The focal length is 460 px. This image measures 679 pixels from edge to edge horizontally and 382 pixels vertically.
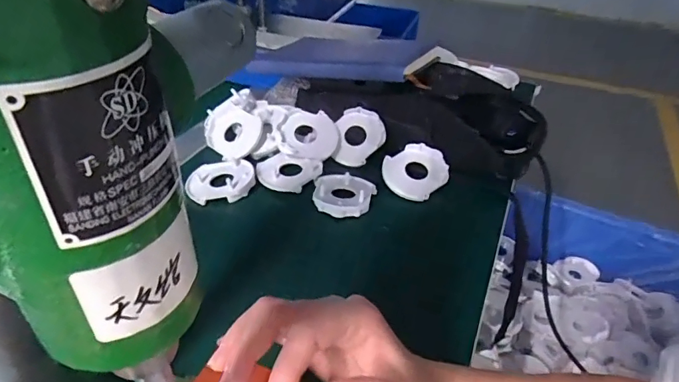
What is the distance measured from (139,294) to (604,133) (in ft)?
3.492

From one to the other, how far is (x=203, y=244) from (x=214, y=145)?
12.3 centimetres

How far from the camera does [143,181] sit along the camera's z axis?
0.314ft

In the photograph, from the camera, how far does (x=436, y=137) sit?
1.727 ft

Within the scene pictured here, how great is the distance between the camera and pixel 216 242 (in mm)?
469

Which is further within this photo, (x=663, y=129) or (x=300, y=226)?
(x=663, y=129)

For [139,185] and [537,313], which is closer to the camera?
[139,185]

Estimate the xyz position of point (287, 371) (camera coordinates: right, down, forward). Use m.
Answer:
(-0.024, 0.082, 0.206)

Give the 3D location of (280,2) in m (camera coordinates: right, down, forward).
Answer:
(-0.307, -0.973, 2.370)

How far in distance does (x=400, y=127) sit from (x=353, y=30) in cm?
144.0

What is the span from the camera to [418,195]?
476 mm

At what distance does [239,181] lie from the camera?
18.56 inches

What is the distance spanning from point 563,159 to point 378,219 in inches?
27.87

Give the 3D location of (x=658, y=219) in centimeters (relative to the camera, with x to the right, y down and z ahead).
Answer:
(74.8, 6.7, 106.3)

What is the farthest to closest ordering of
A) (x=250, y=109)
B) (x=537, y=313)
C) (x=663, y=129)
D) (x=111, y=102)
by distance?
(x=663, y=129)
(x=537, y=313)
(x=250, y=109)
(x=111, y=102)

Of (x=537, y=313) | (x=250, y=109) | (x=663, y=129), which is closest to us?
(x=250, y=109)

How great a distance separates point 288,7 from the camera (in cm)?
238.9

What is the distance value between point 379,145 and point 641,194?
2.801 ft

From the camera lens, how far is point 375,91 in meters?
0.531

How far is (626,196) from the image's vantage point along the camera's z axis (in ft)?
3.500

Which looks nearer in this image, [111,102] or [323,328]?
[111,102]

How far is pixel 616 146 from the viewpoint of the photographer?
3.235 ft

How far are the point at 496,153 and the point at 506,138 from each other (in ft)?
0.079
